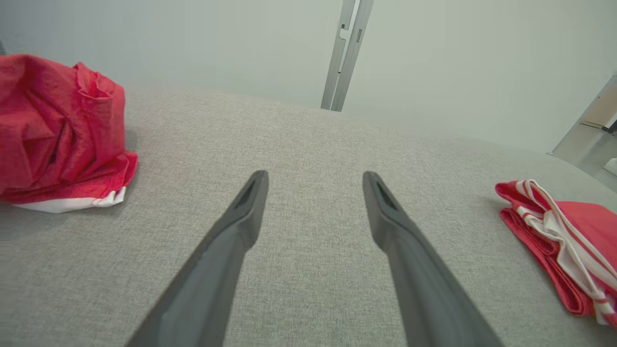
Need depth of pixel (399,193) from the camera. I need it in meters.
0.280

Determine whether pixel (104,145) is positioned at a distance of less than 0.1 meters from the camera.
no

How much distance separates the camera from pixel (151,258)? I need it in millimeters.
175

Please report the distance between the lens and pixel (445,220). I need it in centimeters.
25.8

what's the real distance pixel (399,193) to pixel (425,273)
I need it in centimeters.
23.3

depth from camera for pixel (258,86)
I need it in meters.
0.762

